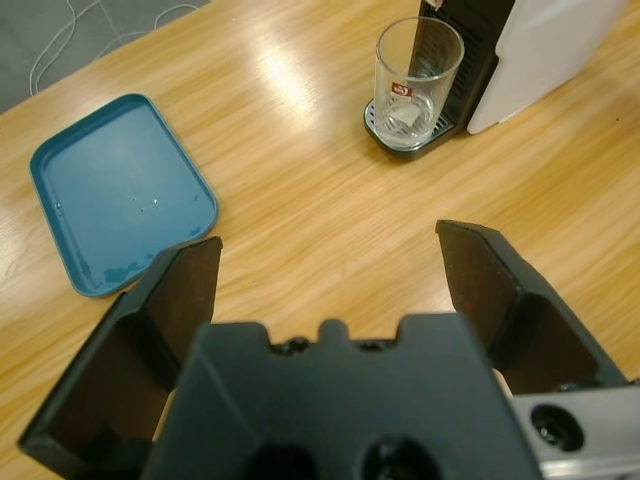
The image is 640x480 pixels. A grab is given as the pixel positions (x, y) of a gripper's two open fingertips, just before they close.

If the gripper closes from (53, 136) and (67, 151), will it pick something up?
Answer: Yes

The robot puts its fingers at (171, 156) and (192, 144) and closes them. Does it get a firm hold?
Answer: Yes

